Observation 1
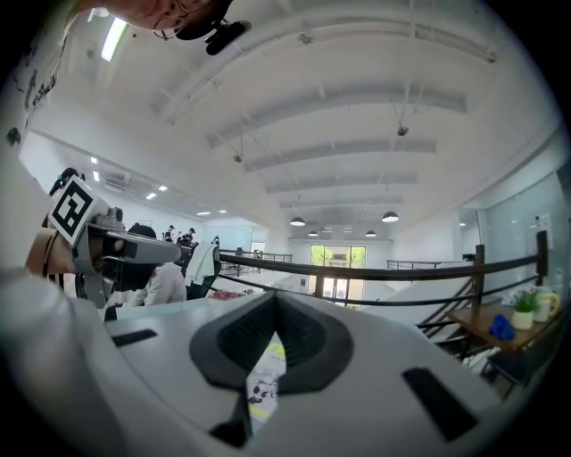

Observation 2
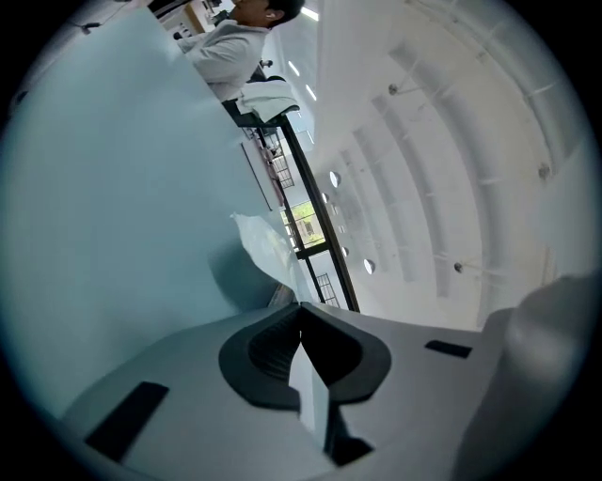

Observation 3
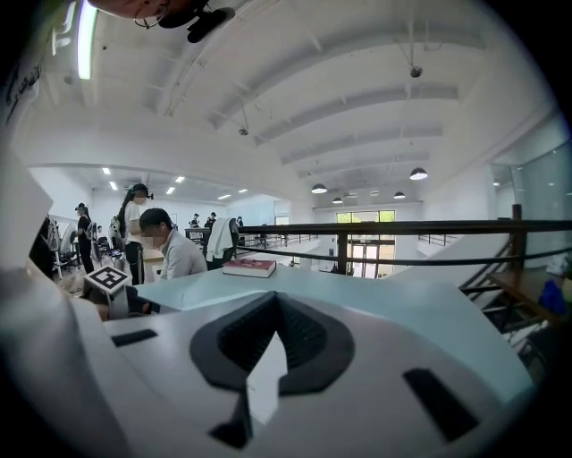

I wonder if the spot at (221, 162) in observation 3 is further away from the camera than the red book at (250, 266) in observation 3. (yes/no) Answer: yes
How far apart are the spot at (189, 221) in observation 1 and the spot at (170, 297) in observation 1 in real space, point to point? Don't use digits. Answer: six hundred forty-seven centimetres
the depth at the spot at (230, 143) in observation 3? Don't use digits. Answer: three hundred thirty-one centimetres
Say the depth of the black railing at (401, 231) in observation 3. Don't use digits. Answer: sixty-one centimetres
